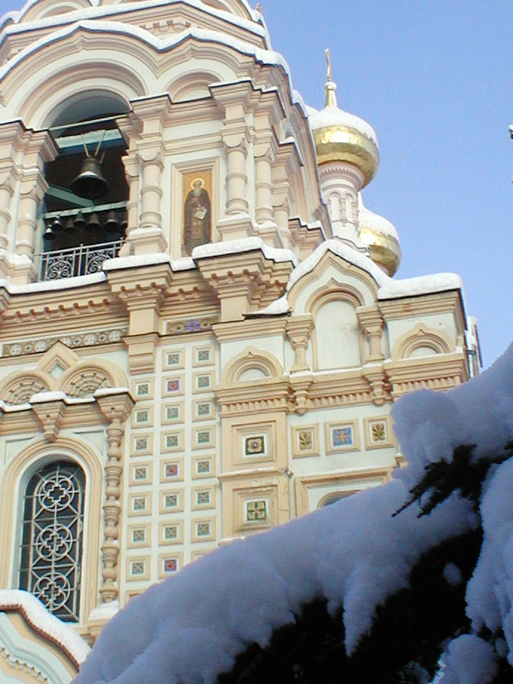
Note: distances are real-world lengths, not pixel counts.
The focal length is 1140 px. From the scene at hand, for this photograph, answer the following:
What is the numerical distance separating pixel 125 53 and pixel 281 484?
5.80m

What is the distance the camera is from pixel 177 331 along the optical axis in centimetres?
1121

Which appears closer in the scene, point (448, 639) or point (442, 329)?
point (448, 639)

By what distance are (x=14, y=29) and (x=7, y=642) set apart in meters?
8.25

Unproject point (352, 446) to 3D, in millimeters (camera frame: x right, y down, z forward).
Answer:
(829, 903, 10097)

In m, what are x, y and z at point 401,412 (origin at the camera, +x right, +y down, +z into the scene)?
(0.26, 0.12, 2.04)

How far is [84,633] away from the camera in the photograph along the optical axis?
9.70 m

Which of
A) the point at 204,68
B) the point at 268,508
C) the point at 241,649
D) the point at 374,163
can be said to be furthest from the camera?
the point at 374,163

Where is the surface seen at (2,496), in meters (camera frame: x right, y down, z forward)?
(-2.36, 1.43, 10.69)

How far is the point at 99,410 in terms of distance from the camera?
1077cm

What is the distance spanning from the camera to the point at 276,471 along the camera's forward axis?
10007 millimetres

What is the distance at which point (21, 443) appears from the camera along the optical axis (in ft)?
35.9

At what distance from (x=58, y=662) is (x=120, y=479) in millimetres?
2148

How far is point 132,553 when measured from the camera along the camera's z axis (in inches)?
399

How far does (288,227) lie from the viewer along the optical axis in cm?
1321

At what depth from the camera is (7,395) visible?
11.3m

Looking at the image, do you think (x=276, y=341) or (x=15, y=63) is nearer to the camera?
(x=276, y=341)

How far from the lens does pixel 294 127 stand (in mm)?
13920

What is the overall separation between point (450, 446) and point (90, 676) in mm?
786

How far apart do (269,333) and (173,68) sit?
3.86 m

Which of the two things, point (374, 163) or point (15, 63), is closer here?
point (15, 63)

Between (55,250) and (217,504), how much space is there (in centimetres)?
386

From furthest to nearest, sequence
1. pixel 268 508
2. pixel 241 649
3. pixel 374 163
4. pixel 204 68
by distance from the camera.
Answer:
pixel 374 163
pixel 204 68
pixel 268 508
pixel 241 649
